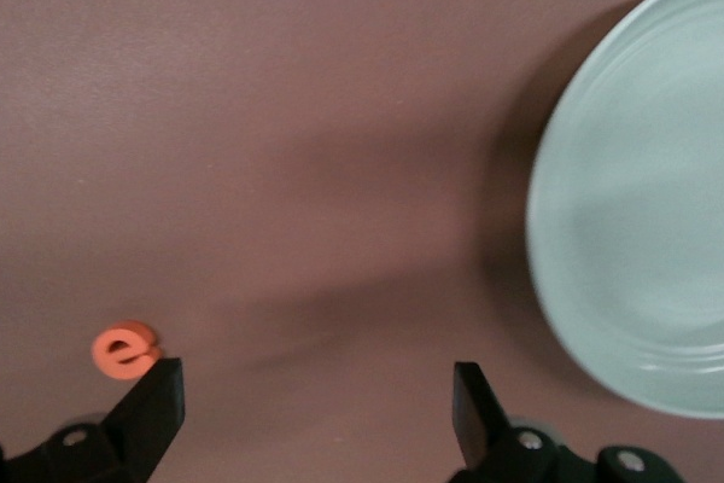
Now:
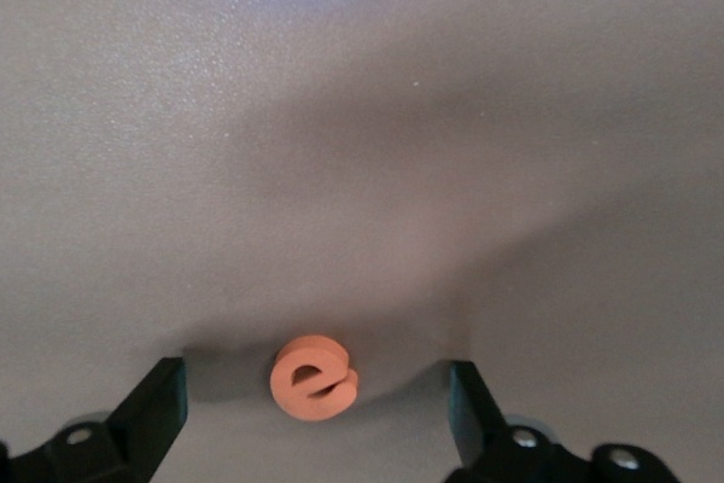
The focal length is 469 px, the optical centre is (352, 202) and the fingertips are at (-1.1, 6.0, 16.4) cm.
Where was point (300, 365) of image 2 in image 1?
[113, 339]
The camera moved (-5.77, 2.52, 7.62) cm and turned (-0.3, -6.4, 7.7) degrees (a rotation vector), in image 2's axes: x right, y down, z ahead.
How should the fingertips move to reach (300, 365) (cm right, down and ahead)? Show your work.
Match in image 1: (113, 339)
Lens distortion: small
Corrected for the turn = (113, 339) rotated by (0.3, 6.4, -7.7) degrees = (195, 356)
Parallax in x = 195 - 300 = -105 px
Pixels from centre = 195 - 352 = -157 px
Depth = (focal length · move right - pixels from centre · move ahead) / parallax = (469 · (-5.77) - (-157) · 7.62) / (-105) = (-2706.13 - (-1196.34)) / (-105) = -1509.79 / (-105) = 14.4 cm
Right of the camera = (x - centre x) · depth / focal length = (300 - 352) · 14.4 / 469 = -1.6 cm
Down from the camera = (y - centre y) · depth / focal length = (365 - 202) · 14.4 / 469 = 5.0 cm
Offset = (right, down, depth) - fingertips = (-1.6, 5.0, 14.4) - (-1.1, 6.0, 16.4) = (-0.5, -1.0, -2.0) cm
Would the fingertips close on that exact spot? maybe
